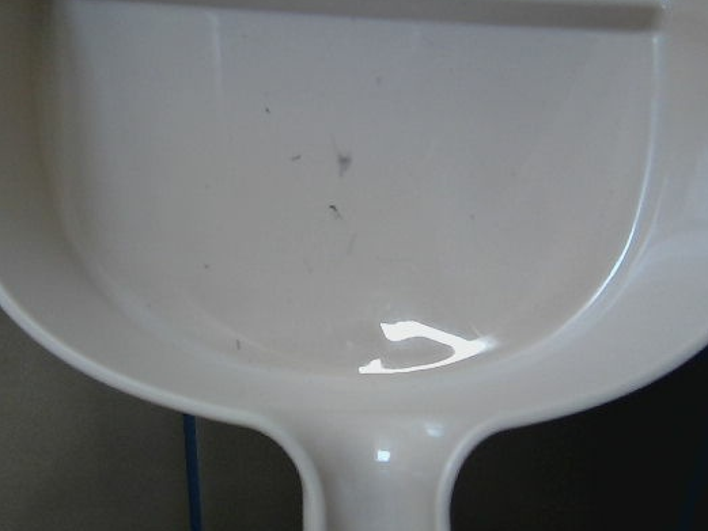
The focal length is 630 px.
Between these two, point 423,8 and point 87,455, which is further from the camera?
point 87,455

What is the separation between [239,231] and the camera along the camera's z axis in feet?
0.647

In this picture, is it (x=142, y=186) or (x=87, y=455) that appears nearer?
(x=142, y=186)

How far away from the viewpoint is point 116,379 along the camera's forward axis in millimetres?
153

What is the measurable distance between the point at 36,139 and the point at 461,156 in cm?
13.4

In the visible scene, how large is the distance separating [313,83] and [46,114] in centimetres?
8.5

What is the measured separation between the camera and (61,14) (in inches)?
7.91

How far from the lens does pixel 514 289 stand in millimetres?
199

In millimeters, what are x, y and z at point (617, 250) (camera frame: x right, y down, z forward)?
(83, -5, 205)

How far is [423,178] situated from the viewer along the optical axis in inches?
8.08

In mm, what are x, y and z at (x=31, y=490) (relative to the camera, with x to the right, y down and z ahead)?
(-283, 198, 536)

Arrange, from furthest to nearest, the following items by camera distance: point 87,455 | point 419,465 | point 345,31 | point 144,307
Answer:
1. point 87,455
2. point 345,31
3. point 144,307
4. point 419,465

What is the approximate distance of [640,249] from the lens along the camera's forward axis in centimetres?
20.2

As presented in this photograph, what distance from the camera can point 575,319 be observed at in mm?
195

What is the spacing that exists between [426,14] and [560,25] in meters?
0.045

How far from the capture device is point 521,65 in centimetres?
21.4

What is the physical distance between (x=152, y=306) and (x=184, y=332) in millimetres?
12

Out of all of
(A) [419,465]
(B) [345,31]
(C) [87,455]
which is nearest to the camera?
(A) [419,465]

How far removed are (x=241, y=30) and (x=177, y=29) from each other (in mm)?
20

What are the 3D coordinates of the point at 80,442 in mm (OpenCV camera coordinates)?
(-228, 148, 514)

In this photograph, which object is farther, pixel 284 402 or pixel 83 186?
pixel 83 186

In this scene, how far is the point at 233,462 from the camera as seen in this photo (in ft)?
1.672

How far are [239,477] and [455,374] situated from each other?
38.2cm
